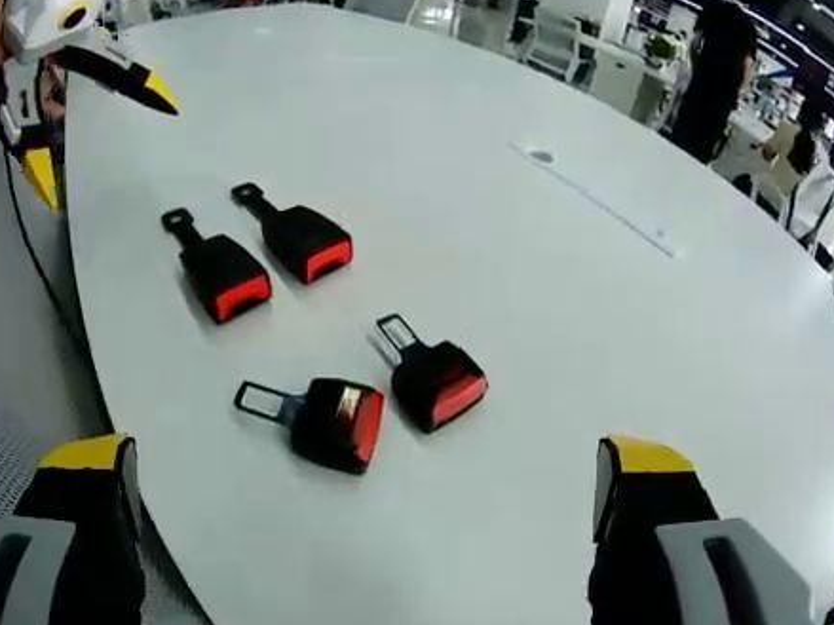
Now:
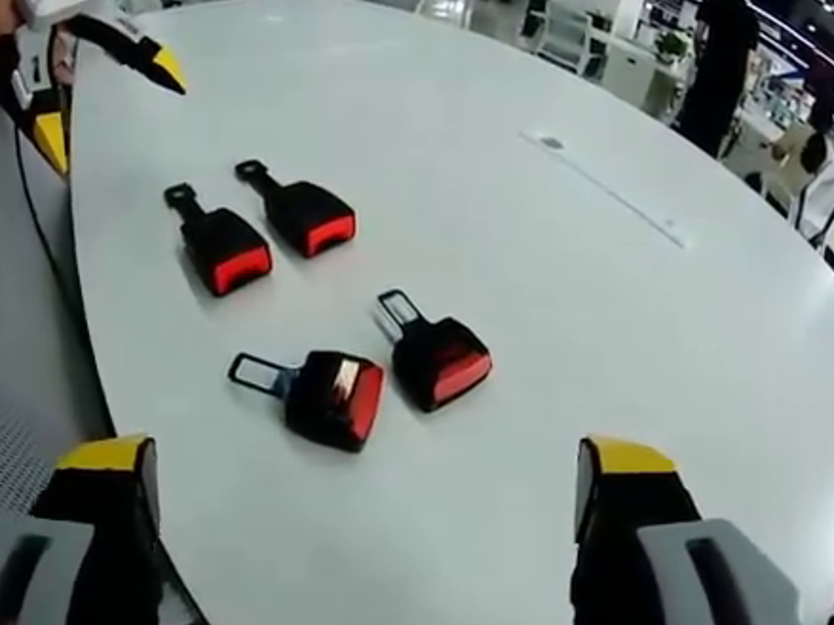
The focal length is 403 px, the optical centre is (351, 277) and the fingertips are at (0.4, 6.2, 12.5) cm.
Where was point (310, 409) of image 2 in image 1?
[316, 436]
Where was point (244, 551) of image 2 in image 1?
[255, 572]
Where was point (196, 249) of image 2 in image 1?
[196, 277]
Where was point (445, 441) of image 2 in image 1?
[444, 462]
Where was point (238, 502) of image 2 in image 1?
[247, 526]
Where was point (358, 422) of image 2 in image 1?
[361, 447]
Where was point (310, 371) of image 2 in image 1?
[314, 398]
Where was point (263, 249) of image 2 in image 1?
[262, 277]
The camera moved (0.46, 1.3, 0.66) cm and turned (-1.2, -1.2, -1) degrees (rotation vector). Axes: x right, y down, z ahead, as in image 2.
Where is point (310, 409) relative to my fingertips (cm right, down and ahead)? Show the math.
In image 1: (316, 436)
Lens distortion: too large to triangulate
Depth ~ 21.2 cm
Right of the camera ~ -2.2 cm
Down from the camera ~ 7.2 cm
Offset = (right, down, depth) - fingertips = (-2.2, 7.2, 21.2) - (0.4, 6.2, 12.5) = (-2.6, 1.0, 8.7) cm
Between the fingers? no
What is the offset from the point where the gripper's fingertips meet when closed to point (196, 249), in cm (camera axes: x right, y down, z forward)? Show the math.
In image 1: (196, 277)
Lens distortion: too large to triangulate
Depth ~ 28.3 cm
Right of the camera ~ -11.5 cm
Down from the camera ~ -2.1 cm
Offset = (right, down, depth) - fingertips = (-11.5, -2.1, 28.3) - (0.4, 6.2, 12.5) = (-11.9, -8.3, 15.8) cm
Between the fingers? no
